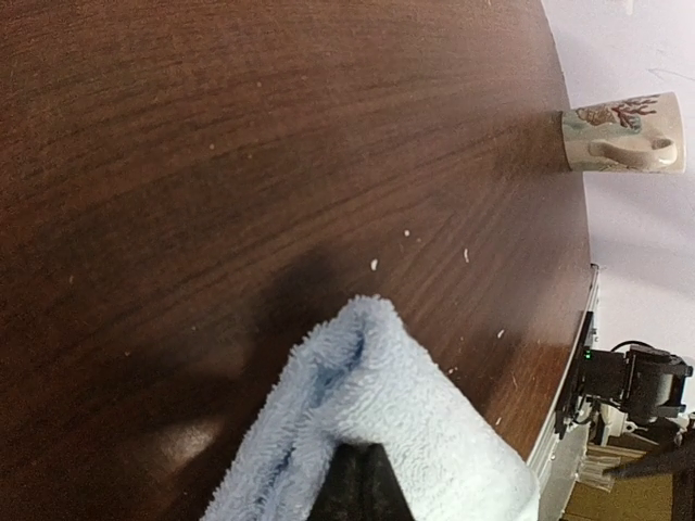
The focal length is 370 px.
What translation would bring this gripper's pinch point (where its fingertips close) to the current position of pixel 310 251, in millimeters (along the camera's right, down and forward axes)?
(-14, -59, 9)

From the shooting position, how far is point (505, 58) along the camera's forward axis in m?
0.219

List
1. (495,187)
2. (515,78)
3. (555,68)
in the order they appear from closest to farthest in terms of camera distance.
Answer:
(495,187), (515,78), (555,68)

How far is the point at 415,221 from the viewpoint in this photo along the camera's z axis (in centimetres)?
13.9

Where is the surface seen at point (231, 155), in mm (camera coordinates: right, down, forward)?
(-31, -28, 83)

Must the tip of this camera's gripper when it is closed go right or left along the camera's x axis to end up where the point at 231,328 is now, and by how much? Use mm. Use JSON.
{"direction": "left", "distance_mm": 32}

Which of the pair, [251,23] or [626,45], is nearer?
[251,23]

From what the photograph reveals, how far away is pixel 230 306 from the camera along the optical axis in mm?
85

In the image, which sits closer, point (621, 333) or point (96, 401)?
point (96, 401)

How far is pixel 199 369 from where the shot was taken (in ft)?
0.260

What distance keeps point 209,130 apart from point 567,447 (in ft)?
2.024

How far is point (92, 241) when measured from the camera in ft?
0.200

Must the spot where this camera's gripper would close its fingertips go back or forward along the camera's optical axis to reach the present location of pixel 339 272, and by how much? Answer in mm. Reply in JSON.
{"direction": "forward", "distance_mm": 18}

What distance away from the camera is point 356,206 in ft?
0.380

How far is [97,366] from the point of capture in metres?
0.062

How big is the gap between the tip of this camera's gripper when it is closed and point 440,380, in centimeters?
3.2

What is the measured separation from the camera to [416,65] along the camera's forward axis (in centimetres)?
13.8

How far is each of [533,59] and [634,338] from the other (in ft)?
1.896

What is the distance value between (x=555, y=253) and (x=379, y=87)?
25.7cm

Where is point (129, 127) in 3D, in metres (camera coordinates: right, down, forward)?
(-0.049, -0.031, 0.064)

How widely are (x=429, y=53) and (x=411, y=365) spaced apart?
13.7 cm

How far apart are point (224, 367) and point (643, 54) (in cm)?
60.3

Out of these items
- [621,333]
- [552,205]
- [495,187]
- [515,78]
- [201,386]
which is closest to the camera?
[201,386]

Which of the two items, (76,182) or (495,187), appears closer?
(76,182)

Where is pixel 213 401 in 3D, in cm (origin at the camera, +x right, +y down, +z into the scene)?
(-3.5, 3.2, 8.2)

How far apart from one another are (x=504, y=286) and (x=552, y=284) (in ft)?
0.417

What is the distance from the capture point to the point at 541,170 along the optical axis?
0.269m
